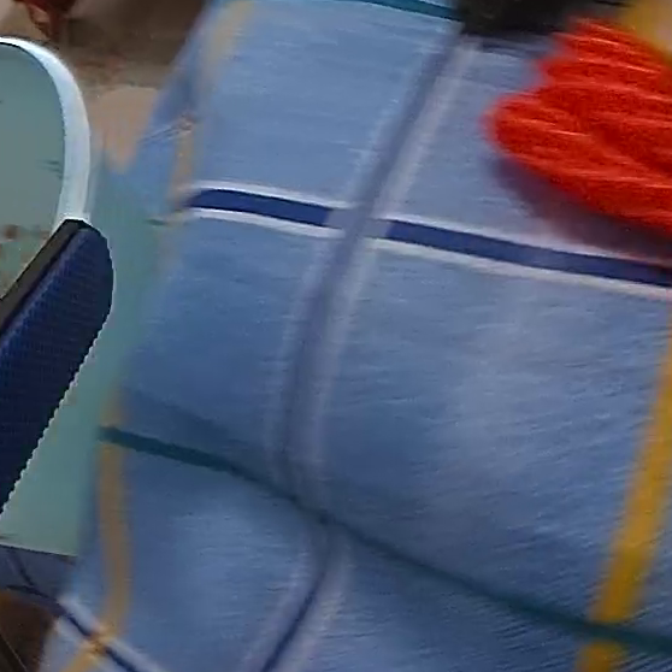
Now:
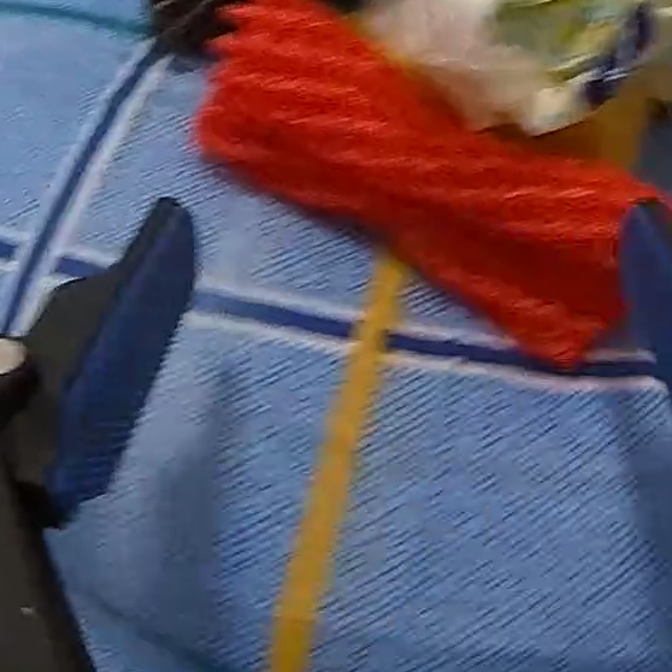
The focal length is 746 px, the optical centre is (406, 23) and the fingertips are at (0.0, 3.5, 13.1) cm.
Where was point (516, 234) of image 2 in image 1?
out of view
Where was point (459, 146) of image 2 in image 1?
out of view
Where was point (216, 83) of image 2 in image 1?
[532, 61]
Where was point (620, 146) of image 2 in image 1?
out of view
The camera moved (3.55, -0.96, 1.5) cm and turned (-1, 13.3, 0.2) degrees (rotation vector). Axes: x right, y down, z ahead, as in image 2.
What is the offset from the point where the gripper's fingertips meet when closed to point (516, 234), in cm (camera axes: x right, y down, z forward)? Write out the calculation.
Same point in image 1: out of view, so can't triangulate
Depth by eye ≈ 13.8 cm
Right of the camera ≈ 2.1 cm
Down from the camera ≈ 4.1 cm
Offset = (right, down, depth) - fingertips = (2.1, 4.1, 13.8) - (0.0, 3.5, 13.1) = (2.1, 0.6, 0.7) cm
Between the fingers? maybe
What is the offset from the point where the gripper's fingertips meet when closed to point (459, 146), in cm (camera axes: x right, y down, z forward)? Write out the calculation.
Same point in image 1: out of view, so can't triangulate
Depth by eye ≈ 14.8 cm
Right of the camera = (x - centre x) · depth / focal length = (459 - 406) · 14.8 / 746 = 1.1 cm
Down from the camera = (y - centre y) · depth / focal length = (146 - 23) · 14.8 / 746 = 2.4 cm
Offset = (right, down, depth) - fingertips = (1.1, 2.4, 14.8) - (0.0, 3.5, 13.1) = (1.1, -1.1, 1.7) cm
Between the fingers? no
